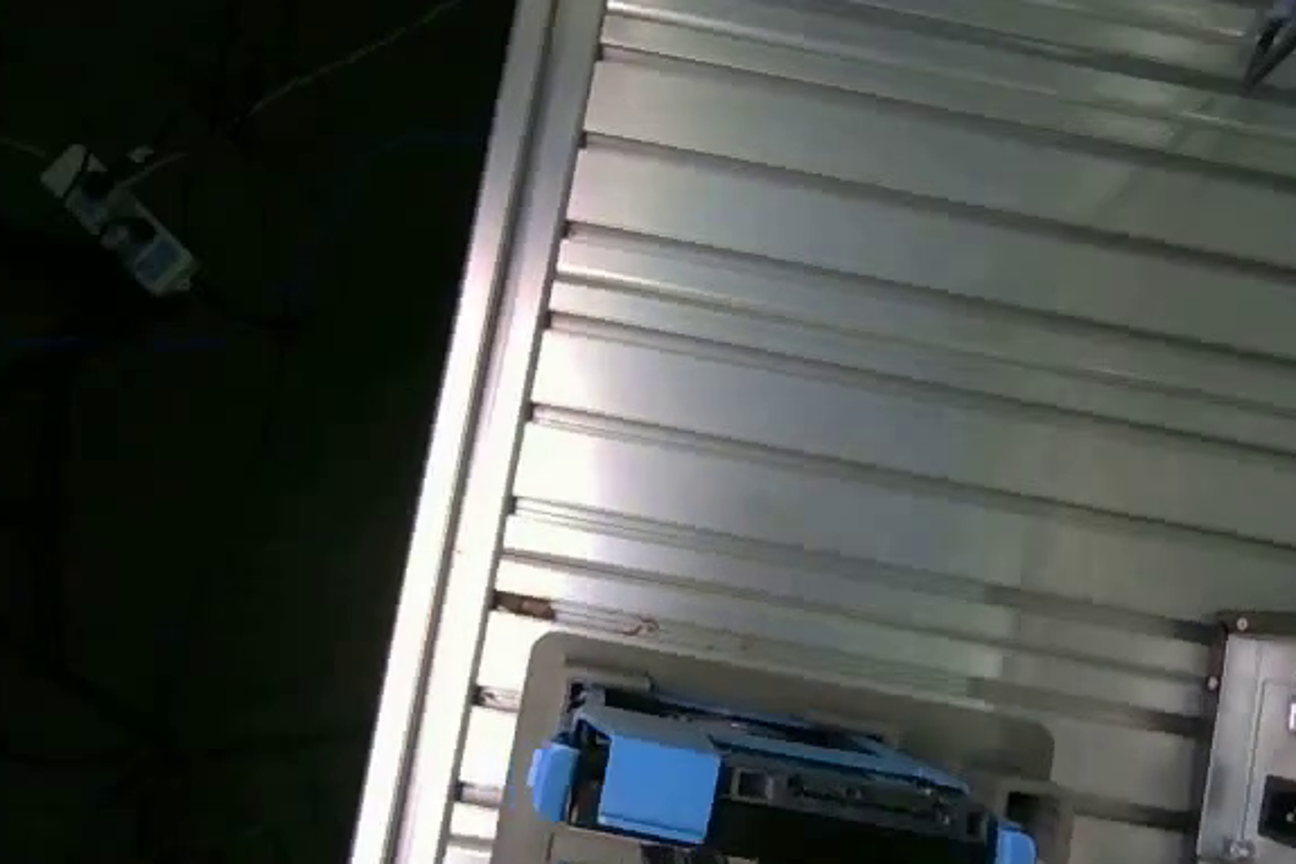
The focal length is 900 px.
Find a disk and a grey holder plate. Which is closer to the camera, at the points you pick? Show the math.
Disk: pixel (804, 786), depth ≈ 21.4 cm
Grey holder plate: pixel (804, 675), depth ≈ 37.1 cm
Compare the depths: 21.4 < 37.1
Answer: disk
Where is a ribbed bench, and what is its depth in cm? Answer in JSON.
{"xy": [917, 330], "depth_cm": 37.9}
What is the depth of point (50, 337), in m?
1.19
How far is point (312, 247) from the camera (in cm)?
120.8
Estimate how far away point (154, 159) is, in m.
1.21
